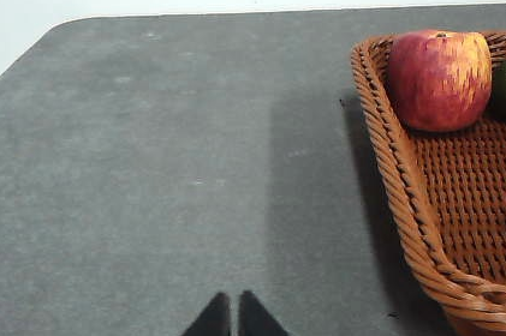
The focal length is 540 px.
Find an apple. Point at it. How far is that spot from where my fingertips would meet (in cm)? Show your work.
Where the fingertips would meet: at (239, 308), depth ≈ 12.3 cm
Apple: at (440, 69), depth ≈ 35.8 cm
Forward = object depth − fingertip depth = 35.8 − 12.3 = 23.5 cm
Right of the fingertips ≈ 13.3 cm
Down from the fingertips ≈ -10.1 cm
Total distance = √(forward² + right² + down²) = √(23.5² + 13.3² + (-10.1)²) = 28.8 cm
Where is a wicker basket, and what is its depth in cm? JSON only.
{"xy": [457, 185], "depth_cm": 34.1}
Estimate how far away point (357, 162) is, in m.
0.389
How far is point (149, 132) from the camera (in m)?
0.444
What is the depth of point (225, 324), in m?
0.106
